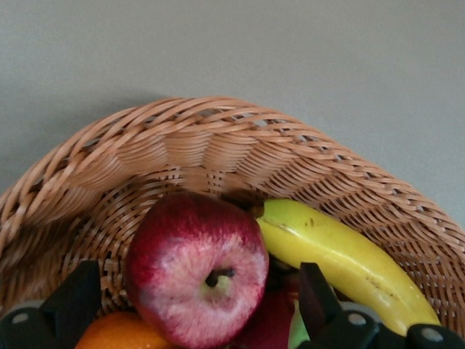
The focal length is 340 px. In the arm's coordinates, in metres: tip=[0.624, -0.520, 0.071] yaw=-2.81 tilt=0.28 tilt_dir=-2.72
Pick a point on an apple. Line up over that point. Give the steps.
Apple: pixel (195, 270)
Where the gripper would land: (199, 281)
Offset right in the picture ≈ -0.004 m
Offset up in the picture ≈ 0.011 m
Picture right, in the arm's axes = (cos(yaw), sin(yaw)) = (cos(-2.81), sin(-2.81)) = (-0.946, -0.326)
Picture up, in the arm's axes = (-sin(yaw), cos(yaw)) = (0.326, -0.946)
Move = offset right × picture right + offset up × picture up = -0.004 × (-0.946, -0.326) + 0.011 × (0.326, -0.946) = (0.007, -0.009) m
New position = tip + move = (0.624, -0.520) + (0.007, -0.009) = (0.631, -0.529) m
Distance to move = √(0.007² + (-0.009)²) = 0.011 m
Lined up to begin with (within 0.02 m)? 0.011 < 0.02, so yes
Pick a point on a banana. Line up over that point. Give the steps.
Banana: pixel (300, 235)
Where the gripper would land: (199, 281)
Offset right in the picture ≈ 0.061 m
Offset up in the picture ≈ 0.013 m
Picture right, in the arm's axes = (cos(yaw), sin(yaw)) = (cos(-2.81), sin(-2.81)) = (-0.946, -0.326)
Picture up, in the arm's axes = (-sin(yaw), cos(yaw)) = (0.326, -0.946)
Move = offset right × picture right + offset up × picture up = 0.061 × (-0.946, -0.326) + 0.013 × (0.326, -0.946) = (-0.053, -0.032) m
New position = tip + move = (0.624, -0.520) + (-0.053, -0.032) = (0.571, -0.552) m
Distance to move = √((-0.053)² + (-0.032)²) = 0.062 m
Lined up to begin with (within 0.02 m)? 0.062 ≥ 0.02, so no
